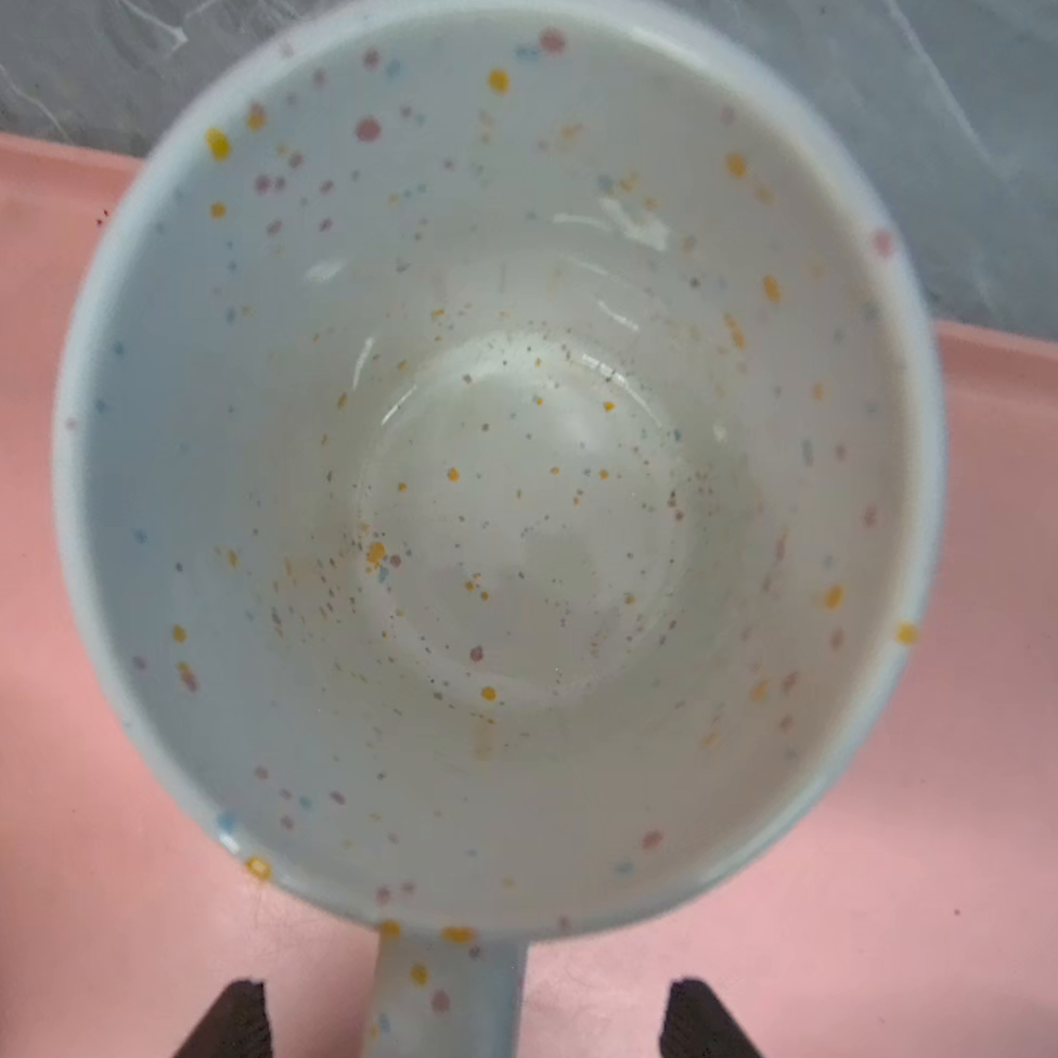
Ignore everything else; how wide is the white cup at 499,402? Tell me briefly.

Around 8.7 cm across.

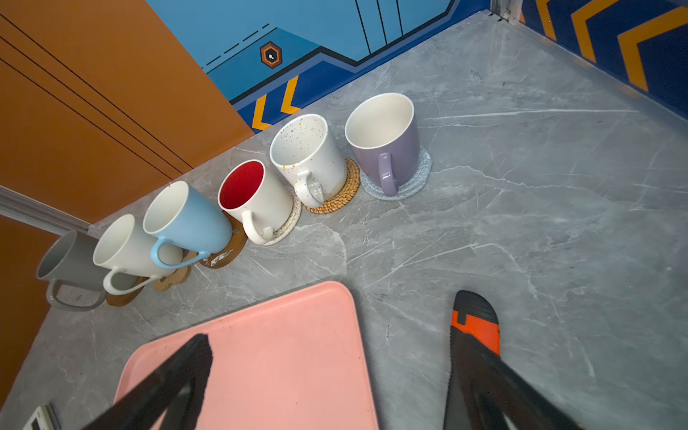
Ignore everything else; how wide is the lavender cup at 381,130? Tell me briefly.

Around 7.6 cm across.

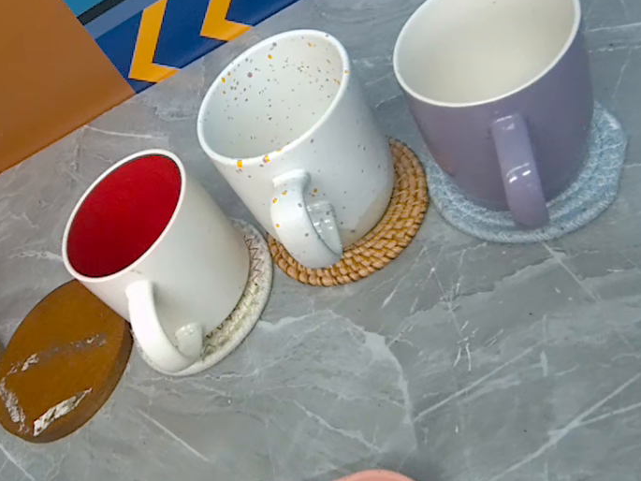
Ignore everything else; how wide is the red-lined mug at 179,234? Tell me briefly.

Around 7.7 cm across.

